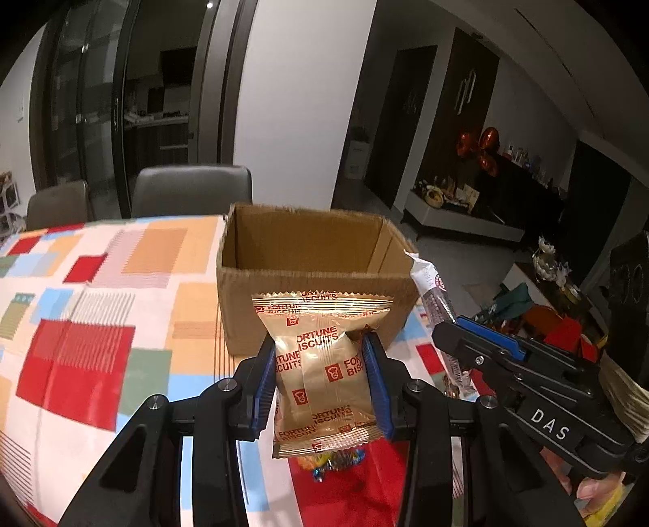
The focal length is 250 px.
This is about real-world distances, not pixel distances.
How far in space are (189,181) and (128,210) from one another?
112.0cm

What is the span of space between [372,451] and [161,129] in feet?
11.842

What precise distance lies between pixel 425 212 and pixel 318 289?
219.0 cm

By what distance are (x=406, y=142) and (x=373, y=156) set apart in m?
0.787

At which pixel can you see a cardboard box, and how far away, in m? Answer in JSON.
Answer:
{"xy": [312, 260], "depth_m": 0.398}

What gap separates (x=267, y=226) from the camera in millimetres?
346

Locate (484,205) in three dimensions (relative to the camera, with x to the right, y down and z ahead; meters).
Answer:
(1.963, -0.848, 2.457)

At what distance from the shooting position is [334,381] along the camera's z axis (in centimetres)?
9.6

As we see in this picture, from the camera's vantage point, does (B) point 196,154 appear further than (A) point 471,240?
No

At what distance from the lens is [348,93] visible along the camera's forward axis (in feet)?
3.420

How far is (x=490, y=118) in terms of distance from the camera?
6.026 ft

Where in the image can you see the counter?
[81, 308]

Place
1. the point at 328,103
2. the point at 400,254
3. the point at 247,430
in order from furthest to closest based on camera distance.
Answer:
the point at 328,103, the point at 400,254, the point at 247,430

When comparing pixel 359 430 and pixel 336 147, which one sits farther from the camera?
pixel 336 147

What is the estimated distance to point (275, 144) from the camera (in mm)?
1167

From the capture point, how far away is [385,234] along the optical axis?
371mm

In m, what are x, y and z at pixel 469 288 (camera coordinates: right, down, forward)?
(1.249, 0.108, 1.849)

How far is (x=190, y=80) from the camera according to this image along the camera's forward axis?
223.7 cm

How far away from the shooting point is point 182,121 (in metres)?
2.295
